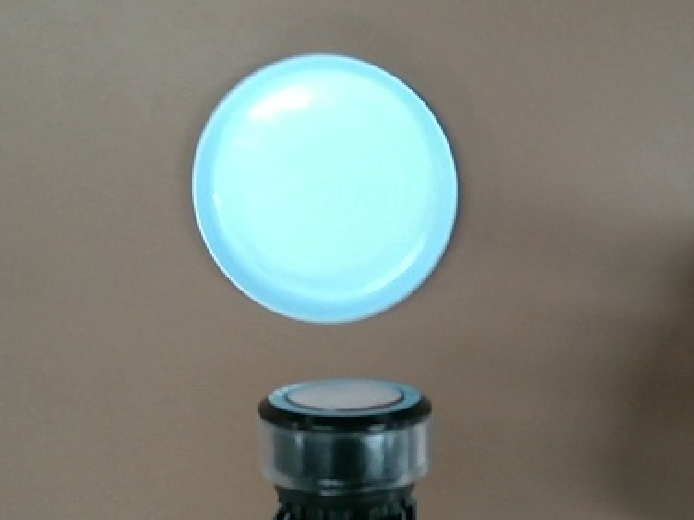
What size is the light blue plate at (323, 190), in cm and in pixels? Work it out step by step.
Real size ≈ 18.6 cm
Edge pixels: (324, 56), (324, 321)
Size in the image = 321 − 56 = 265 px
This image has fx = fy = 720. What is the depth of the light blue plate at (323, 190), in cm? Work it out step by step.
Depth = focal length × real size / size in the image = 720 × 18.6 / 265 = 50.5 cm
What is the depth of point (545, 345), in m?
0.557
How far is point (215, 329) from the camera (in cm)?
54.7
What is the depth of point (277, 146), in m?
0.507
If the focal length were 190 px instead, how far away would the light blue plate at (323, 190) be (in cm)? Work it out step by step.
Depth = focal length × real size / size in the image = 190 × 18.6 / 265 = 13.3 cm
